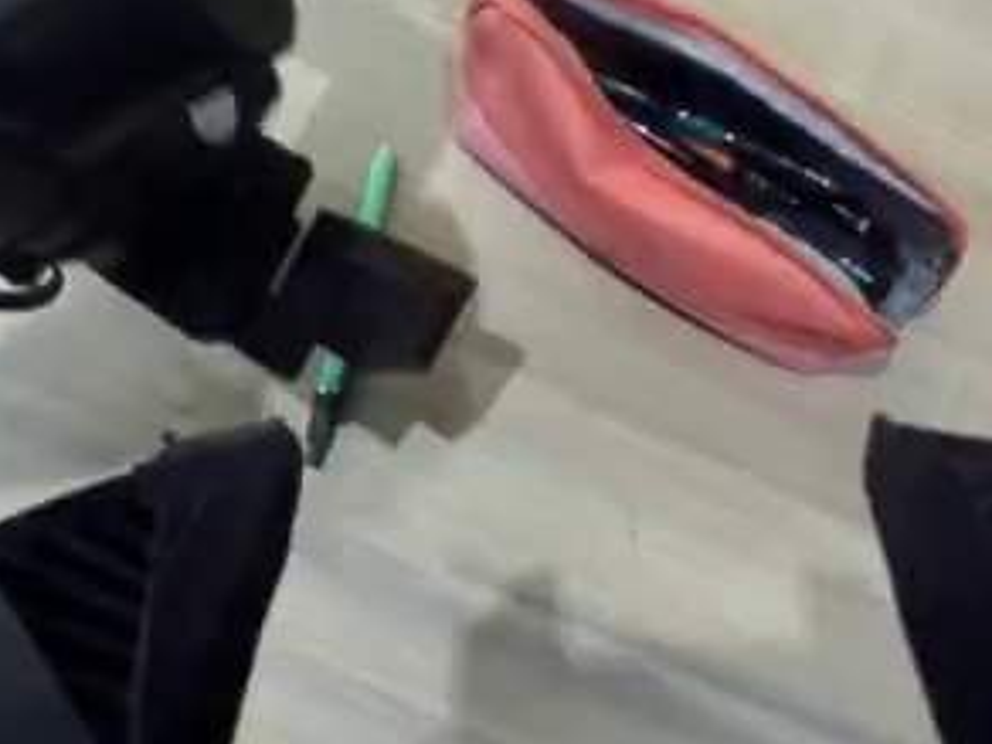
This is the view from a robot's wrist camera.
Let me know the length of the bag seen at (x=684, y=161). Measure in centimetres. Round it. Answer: 23 centimetres
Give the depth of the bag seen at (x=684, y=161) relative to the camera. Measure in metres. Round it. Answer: 0.51 metres
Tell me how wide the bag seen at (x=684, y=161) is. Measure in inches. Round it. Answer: 4 inches
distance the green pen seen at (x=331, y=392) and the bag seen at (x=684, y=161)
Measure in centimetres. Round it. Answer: 18 centimetres
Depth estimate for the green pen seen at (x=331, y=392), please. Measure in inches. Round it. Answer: 21 inches
